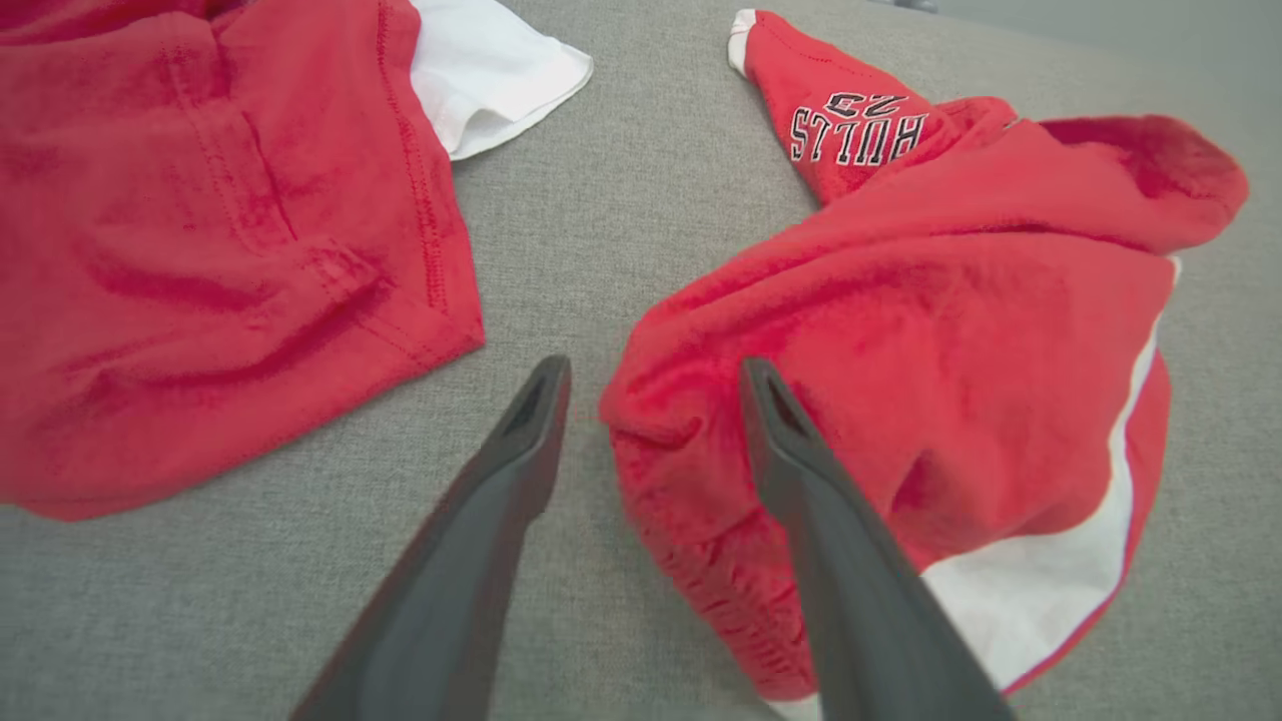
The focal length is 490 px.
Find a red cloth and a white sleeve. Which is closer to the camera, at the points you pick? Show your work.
Red cloth: at (237, 283), depth: about 14.6 cm
White sleeve: at (496, 73), depth: about 21.7 cm
Depths: 14.6 < 21.7
Closer: red cloth
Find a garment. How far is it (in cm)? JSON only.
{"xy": [949, 306], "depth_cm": 12.0}
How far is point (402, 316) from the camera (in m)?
0.166
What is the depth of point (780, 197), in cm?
21.7
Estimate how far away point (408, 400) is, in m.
0.163
